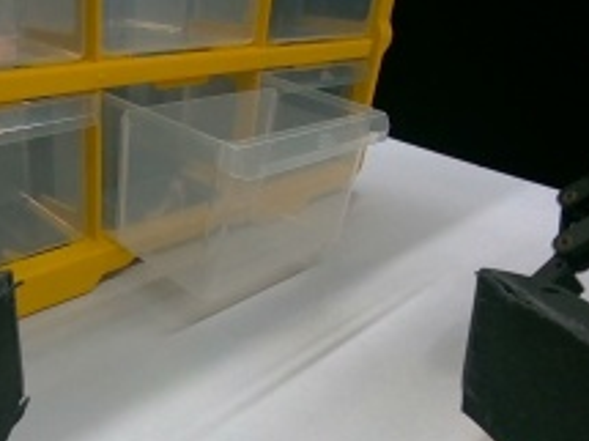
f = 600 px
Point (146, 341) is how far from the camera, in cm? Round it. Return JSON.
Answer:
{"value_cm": 28}
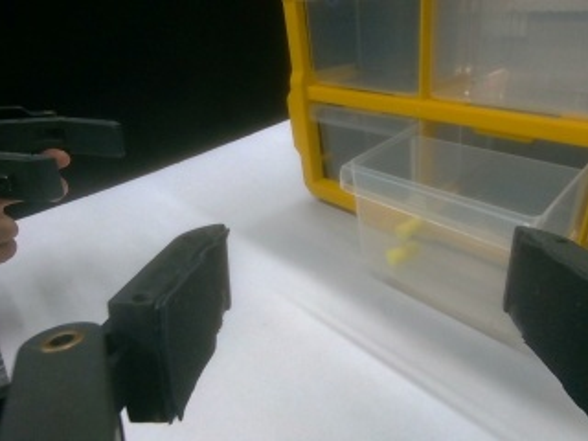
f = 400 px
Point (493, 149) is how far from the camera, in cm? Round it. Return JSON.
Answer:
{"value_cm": 26}
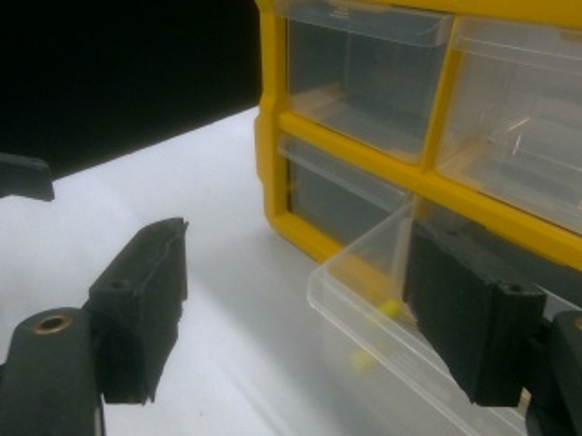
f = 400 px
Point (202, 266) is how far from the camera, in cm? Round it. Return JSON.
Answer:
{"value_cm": 34}
